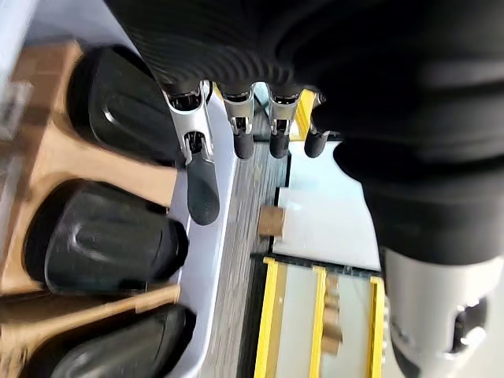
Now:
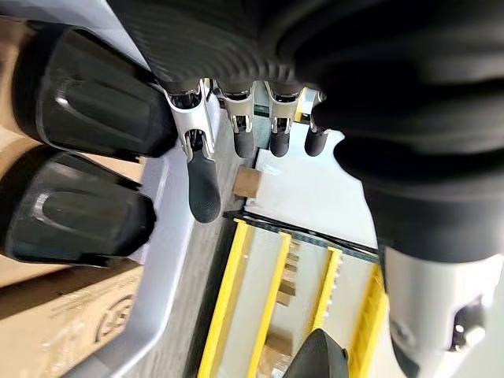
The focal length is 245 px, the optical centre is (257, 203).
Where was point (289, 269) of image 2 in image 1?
[330, 310]
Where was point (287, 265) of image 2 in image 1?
[327, 305]
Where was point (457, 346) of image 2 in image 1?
on the gripper
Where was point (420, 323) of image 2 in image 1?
on the gripper
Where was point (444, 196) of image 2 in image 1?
on the gripper
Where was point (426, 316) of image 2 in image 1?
on the gripper
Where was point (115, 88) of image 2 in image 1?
[147, 106]
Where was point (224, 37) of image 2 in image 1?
on the gripper
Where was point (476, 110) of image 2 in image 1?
on the gripper
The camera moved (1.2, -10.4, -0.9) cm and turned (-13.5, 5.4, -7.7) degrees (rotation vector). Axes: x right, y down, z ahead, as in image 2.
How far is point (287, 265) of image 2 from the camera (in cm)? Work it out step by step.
Match in image 1: (327, 305)
Lens distortion: small
Corrected for the turn = (327, 305) rotated by (13.5, -5.4, 7.7) degrees = (289, 247)
Parallax in y = 247 - 265 = -18 px
Pixels from centre = 247 - 203 = 44 px
Depth = (focal length * move down - pixels from centre * move ahead) / parallax = (245 * (-10.4) - 44 * (-0.9)) / (-18) = (-2548 - (-39.6)) / (-18) = -2508.4 / (-18) = 139.4 cm
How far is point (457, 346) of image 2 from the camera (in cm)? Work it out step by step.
Match in image 1: it moves with the camera, so can't triangulate
Depth ~ 6.4 cm
